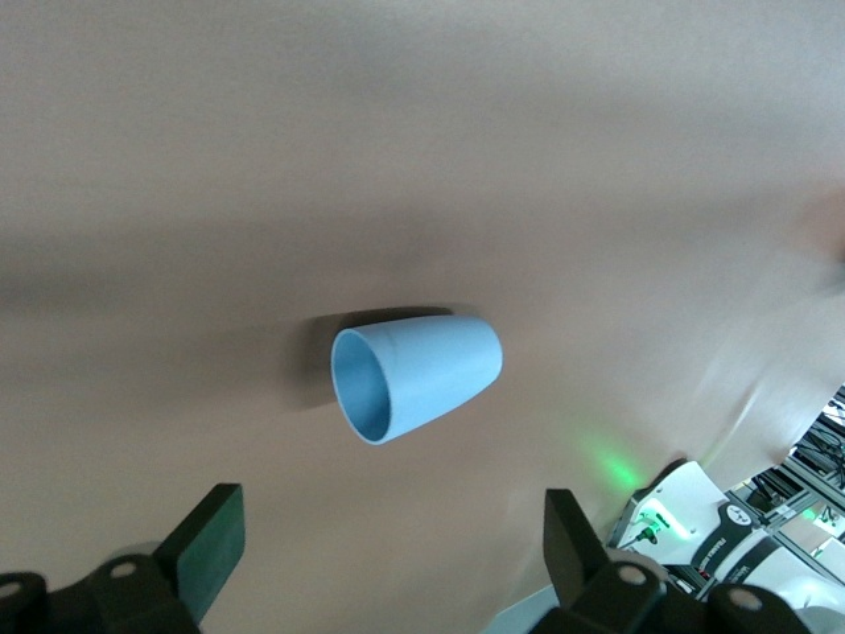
(1) fingertips to the cup, forward component along the gripper's pointing direction only?
Solution: 147 mm
